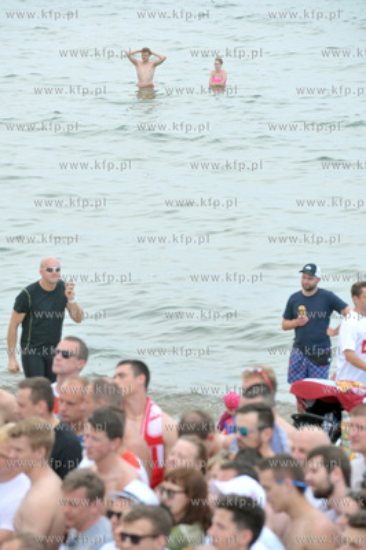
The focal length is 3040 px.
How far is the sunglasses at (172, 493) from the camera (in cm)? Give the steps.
Edges: (158, 488), (183, 493)
Physical size ~ 13.0 cm
Size in pixels = sqrt((183 - 158)**2 + (493 - 488)**2) = 25 px
Distance = focal length * physical size / size in pixels = 3040 * 13.0 / 25 = 1580.8 cm
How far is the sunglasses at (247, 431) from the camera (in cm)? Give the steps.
Edges: (234, 428), (261, 430)
Physical size ~ 14.1 cm
Size in pixels = sqrt((261 - 234)**2 + (430 - 428)**2) = 27 px
Distance = focal length * physical size / size in pixels = 3040 * 14.1 / 27 = 1587.6 cm
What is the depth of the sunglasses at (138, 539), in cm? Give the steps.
Edges: (119, 533), (158, 536)
Physical size ~ 15.9 cm
Size in pixels = sqrt((158 - 119)**2 + (536 - 533)**2) = 39 px
Distance = focal length * physical size / size in pixels = 3040 * 15.9 / 39 = 1239.4 cm
